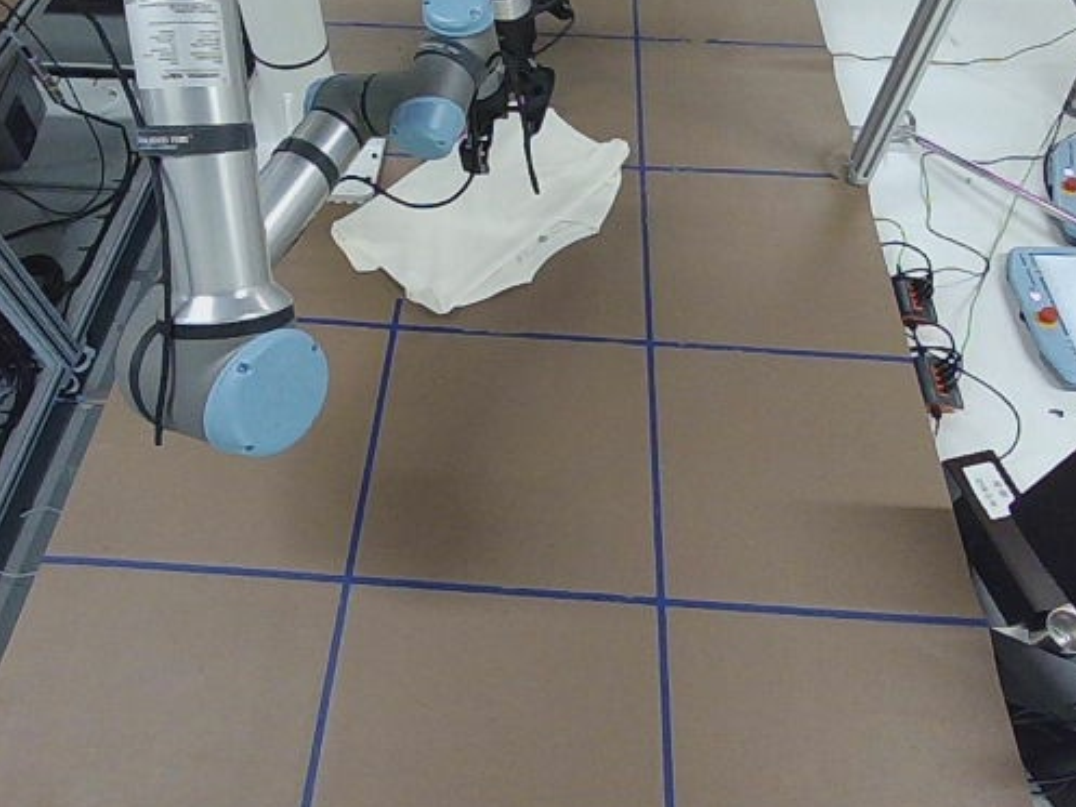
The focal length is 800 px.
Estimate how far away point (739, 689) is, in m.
0.94
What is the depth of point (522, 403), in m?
1.17
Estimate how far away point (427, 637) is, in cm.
97.9
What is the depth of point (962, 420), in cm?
127.5
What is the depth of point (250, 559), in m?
1.03
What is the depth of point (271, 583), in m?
1.02
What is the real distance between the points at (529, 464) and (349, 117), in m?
0.51
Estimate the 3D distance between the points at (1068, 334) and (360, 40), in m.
1.44
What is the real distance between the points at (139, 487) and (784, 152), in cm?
123.3
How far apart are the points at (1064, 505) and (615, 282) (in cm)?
66.7
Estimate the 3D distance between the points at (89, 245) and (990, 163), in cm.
227.8
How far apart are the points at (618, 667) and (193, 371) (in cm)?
61.1
